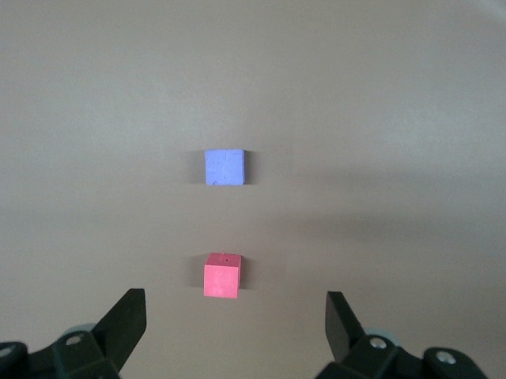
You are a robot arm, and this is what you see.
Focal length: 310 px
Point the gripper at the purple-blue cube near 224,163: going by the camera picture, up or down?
Up.
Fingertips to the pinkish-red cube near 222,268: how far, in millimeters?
380 millimetres.
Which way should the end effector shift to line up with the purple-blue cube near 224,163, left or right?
Left.
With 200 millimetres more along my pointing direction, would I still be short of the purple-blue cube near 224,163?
Yep.
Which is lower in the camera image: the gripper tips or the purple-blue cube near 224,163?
The gripper tips.
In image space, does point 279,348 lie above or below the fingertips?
Below.
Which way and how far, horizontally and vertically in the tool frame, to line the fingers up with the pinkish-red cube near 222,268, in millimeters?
Left: 48 millimetres, down: 103 millimetres.
